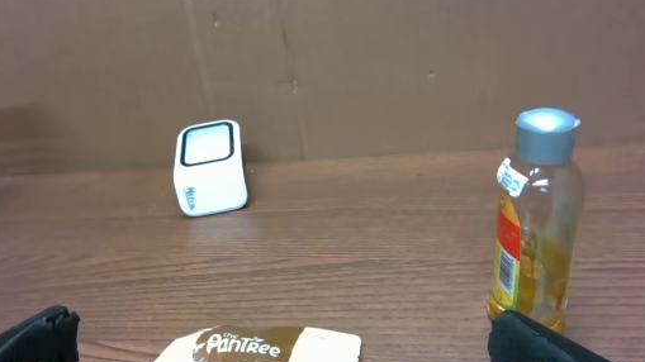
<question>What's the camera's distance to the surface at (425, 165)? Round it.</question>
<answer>About 58 cm</answer>
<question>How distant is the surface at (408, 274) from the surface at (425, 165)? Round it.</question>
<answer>About 23 cm</answer>
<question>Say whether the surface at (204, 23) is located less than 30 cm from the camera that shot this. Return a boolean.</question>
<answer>False</answer>
